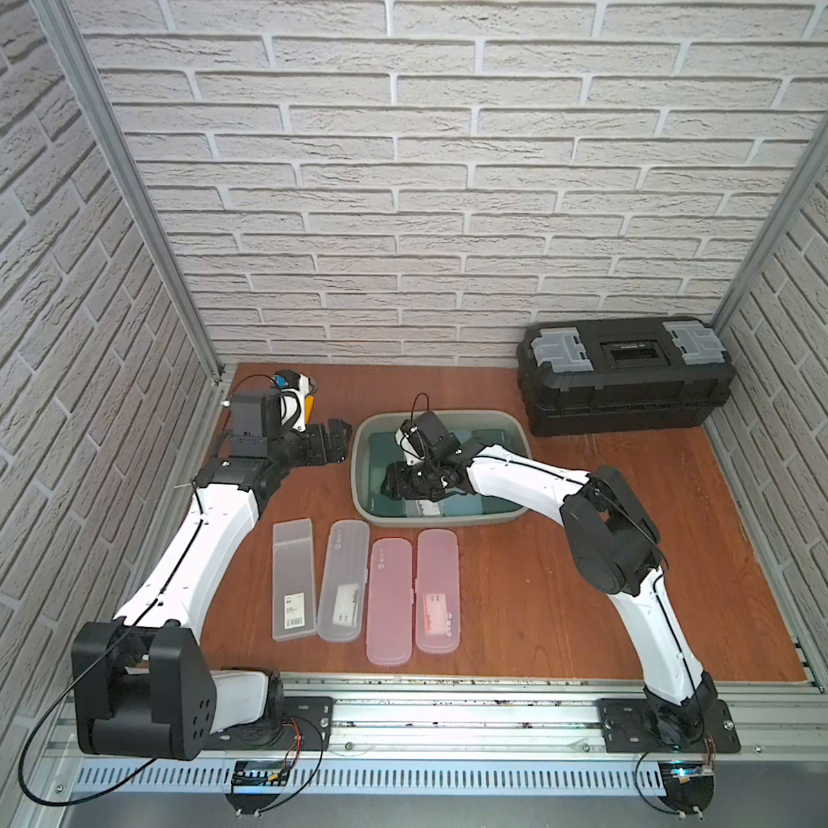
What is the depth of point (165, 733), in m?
0.41
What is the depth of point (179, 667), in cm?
40.2
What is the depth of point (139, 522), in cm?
96.5
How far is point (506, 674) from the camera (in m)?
0.81
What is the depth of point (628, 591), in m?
0.58
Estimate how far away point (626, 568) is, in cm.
57.2
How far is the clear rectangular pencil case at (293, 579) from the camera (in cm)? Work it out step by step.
Opposite edges: (293, 520), (293, 638)
Actual size ≈ 21.0 cm
Size in the image = 638 - 520 = 118 px
Focal length ≈ 500 px
Depth = focal length * actual size / size in the image = 500 * 21.0 / 118 = 89.0 cm
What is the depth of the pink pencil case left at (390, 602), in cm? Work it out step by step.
Opposite edges: (390, 537), (390, 666)
Actual size ≈ 22.0 cm
Size in the image = 666 - 537 = 129 px
Depth = focal length * actual size / size in the image = 500 * 22.0 / 129 = 85.3 cm
